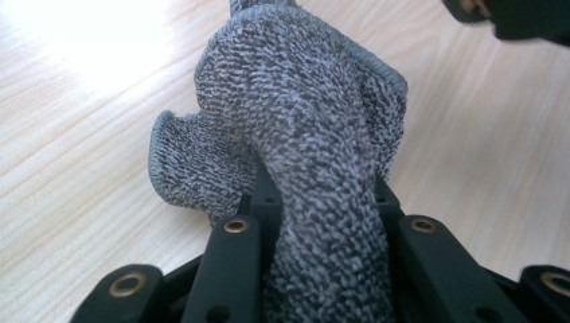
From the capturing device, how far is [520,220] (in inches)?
7.00

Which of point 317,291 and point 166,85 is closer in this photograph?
point 317,291

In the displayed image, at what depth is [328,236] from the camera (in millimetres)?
70

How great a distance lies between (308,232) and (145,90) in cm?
16.8

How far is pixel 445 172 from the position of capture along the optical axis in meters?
0.19

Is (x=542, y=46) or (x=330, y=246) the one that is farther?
(x=542, y=46)

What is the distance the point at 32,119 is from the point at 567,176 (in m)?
0.35

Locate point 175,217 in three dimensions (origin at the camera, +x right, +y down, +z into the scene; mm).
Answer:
(-59, 30, 156)

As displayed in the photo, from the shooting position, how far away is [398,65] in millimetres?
230

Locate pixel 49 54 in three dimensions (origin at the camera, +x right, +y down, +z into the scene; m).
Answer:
(-0.161, -0.073, 0.197)

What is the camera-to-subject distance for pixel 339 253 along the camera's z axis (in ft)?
0.22

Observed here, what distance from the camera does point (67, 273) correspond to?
0.14 metres

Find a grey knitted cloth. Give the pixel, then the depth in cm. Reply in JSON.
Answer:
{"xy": [303, 135], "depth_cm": 7.9}

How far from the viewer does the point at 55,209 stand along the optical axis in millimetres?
152

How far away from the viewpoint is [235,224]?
7.5cm

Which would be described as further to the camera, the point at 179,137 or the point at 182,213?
the point at 182,213

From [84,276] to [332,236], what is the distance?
0.13m

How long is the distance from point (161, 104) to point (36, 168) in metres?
0.08
